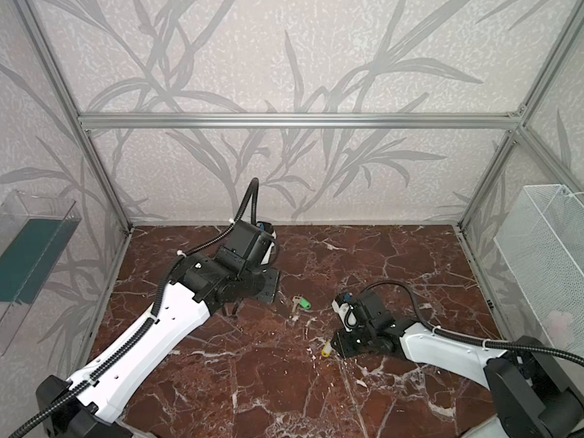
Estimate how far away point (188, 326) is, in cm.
48.7
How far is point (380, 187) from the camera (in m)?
1.177
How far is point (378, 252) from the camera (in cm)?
116.3
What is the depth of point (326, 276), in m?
1.108
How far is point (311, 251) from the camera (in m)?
1.166
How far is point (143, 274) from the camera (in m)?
1.104
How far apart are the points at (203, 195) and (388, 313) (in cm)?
73.6
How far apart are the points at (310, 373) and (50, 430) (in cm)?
59.2
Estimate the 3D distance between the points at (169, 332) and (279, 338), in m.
0.540
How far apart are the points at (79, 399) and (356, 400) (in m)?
0.643
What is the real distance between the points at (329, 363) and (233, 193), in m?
0.626
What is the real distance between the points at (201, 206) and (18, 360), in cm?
66.8
